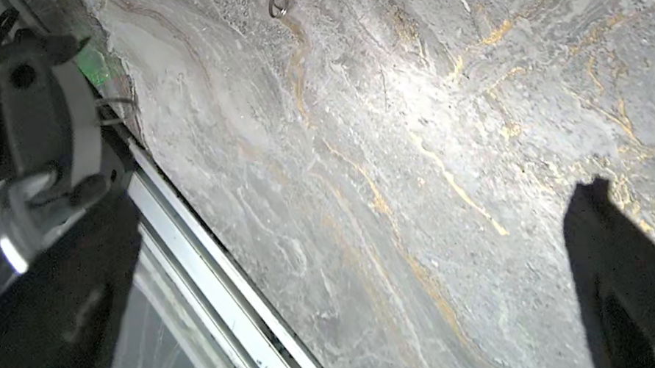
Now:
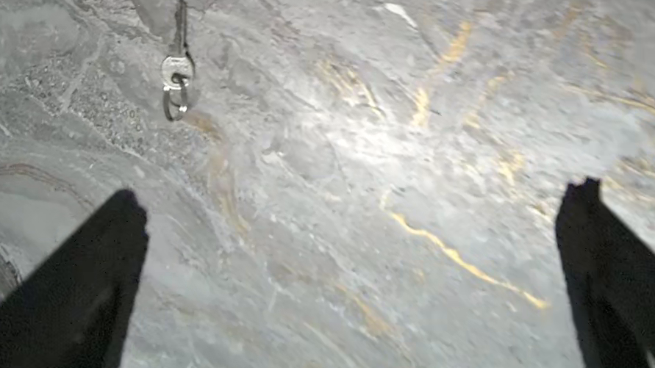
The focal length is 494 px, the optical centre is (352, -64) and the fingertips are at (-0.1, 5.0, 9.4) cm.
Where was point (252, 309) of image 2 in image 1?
[295, 165]
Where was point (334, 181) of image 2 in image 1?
[378, 99]
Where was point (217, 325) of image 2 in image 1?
[266, 168]
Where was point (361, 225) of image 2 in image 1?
[389, 135]
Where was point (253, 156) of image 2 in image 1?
[324, 62]
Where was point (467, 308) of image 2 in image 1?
[449, 217]
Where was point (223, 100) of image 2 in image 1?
[312, 15]
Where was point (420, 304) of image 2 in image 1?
[416, 202]
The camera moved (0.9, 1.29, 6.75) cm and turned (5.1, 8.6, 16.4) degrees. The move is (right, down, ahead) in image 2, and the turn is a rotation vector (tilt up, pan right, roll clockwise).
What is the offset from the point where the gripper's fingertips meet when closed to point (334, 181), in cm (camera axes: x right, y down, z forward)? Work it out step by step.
In image 1: (378, 99)
Lens distortion: small
Corrected for the turn = (378, 99) rotated by (-5.1, -8.6, -16.4) degrees = (357, 144)
Shift in y = 144 - 181 = -37 px
Pixels from centre = 144 - (-64) = 208 px
Depth = (focal length × move down - pixels from centre × move ahead) / shift = (494 × 1.29 - 208 × 6.75) / (-37) = (637.26 - 1404) / (-37) = -766.74 / (-37) = 20.7 cm
Right of the camera ≈ -0.7 cm
Down from the camera ≈ 9.6 cm
Offset = (right, down, depth) - fingertips = (-0.7, 9.6, 20.7) - (-0.1, 5.0, 9.4) = (-0.6, 4.6, 11.3) cm
Between the fingers? no
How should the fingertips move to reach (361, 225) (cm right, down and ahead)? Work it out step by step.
In image 1: (389, 135)
Lens distortion: small
Corrected for the turn = (389, 135) rotated by (-5.1, -8.6, -16.4) degrees = (379, 177)
Shift in y = 177 - 225 = -48 px
Pixels from centre = 177 - (-64) = 241 px
Depth = (focal length × move down - pixels from centre × move ahead) / shift = (494 × 1.29 - 241 × 6.75) / (-48) = (637.26 - 1626.75) / (-48) = -989.49 / (-48) = 20.6 cm
Right of the camera ≈ 0.4 cm
Down from the camera ≈ 11.2 cm
Offset = (right, down, depth) - fingertips = (0.4, 11.2, 20.6) - (-0.1, 5.0, 9.4) = (0.5, 6.2, 11.2) cm
Between the fingers? no
